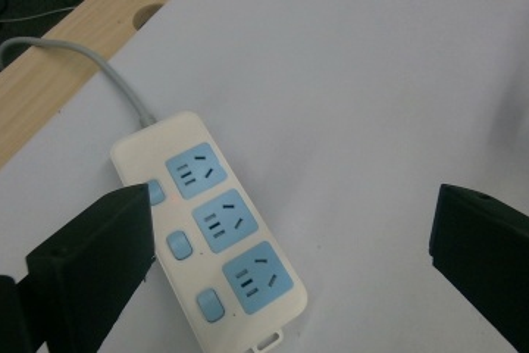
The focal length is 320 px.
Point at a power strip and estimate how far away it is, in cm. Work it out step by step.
Position in the image: (238, 287)
Endpoints: (161, 262), (258, 213)
Span in pixels = √((258 - 161)² + (262 - 213)²) = 109 px
True span ≈ 6.9 cm
Depth = focal length · true span / span in pixels = 320 · 6.9 / 109 = 20.3 cm
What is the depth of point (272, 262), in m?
0.202
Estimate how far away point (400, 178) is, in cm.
26.1
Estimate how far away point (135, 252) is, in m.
0.085
